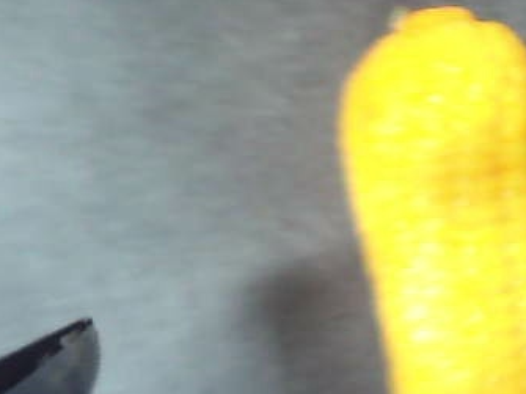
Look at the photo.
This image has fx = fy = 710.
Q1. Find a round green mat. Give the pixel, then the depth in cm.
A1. not in view

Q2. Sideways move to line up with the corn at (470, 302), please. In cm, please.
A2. right by 2.1 centimetres

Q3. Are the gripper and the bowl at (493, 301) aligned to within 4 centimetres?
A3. no bowl in this image

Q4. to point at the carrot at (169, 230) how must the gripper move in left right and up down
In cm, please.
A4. no carrot in view

